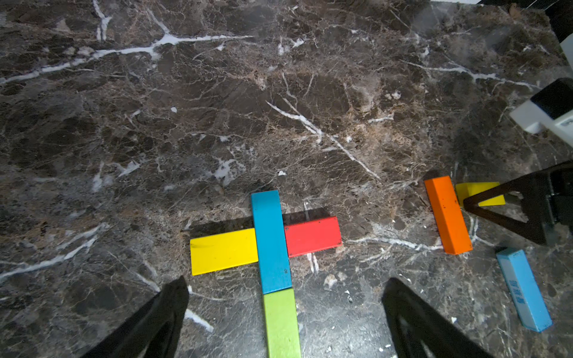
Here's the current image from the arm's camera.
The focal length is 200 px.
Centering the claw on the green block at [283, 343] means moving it 2 mm to the right and 123 mm down.
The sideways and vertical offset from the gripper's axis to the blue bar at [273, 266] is 8 mm to the left and 74 mm down.
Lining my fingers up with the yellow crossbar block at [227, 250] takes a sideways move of 50 mm to the left.
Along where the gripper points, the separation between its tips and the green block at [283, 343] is 35 mm.
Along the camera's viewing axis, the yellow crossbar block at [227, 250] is 188 mm out.
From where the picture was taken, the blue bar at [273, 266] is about 194 mm away.
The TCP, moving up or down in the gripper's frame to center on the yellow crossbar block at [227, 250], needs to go 57 mm down.
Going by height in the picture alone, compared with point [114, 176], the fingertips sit lower.
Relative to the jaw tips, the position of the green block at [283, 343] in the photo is lower.
